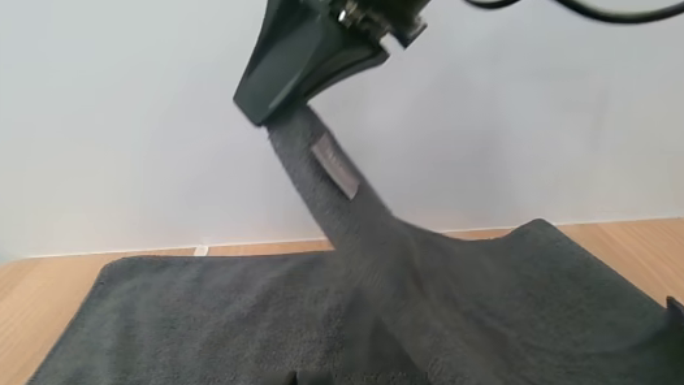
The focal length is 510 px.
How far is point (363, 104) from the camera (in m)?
0.430
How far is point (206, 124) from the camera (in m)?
0.436
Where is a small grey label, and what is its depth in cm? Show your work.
Location: (332, 158)
Opposite edges: (318, 140), (356, 193)
Size in pixels = √((356 - 318)² + (193 - 140)²) = 65 px
Actual size ≈ 3.2 cm
Distance from the camera = focal length · actual size / size in pixels = 510 · 3.2 / 65 = 25.1 cm
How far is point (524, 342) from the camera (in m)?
0.340
